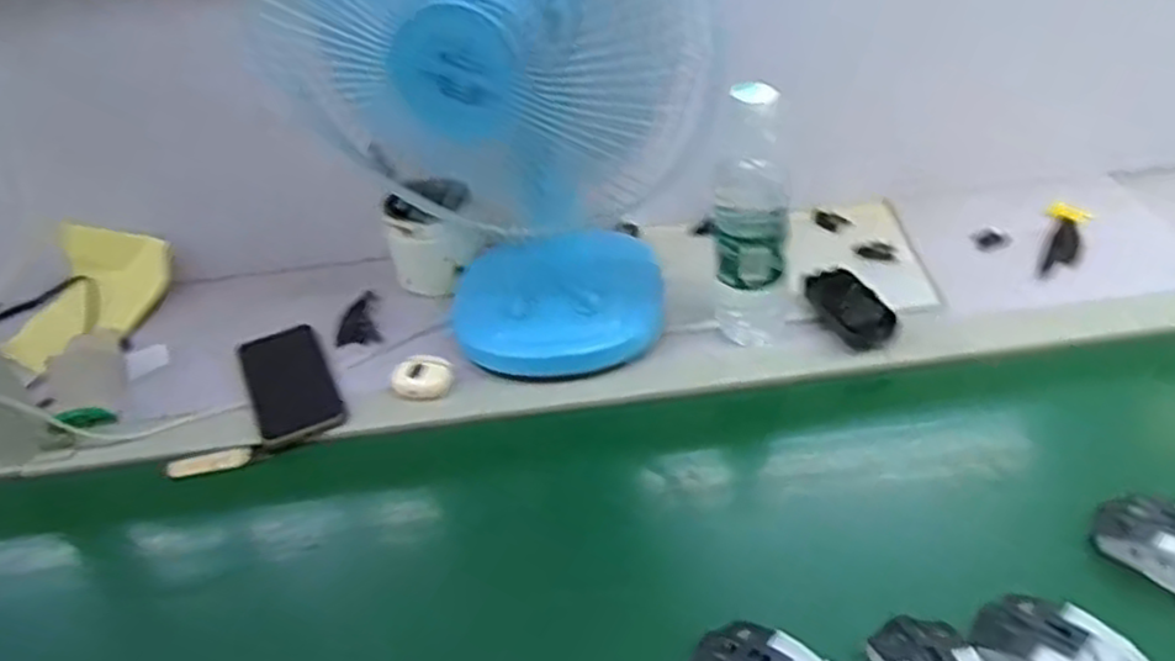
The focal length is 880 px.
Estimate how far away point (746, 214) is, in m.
0.72
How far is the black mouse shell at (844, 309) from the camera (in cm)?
80.1
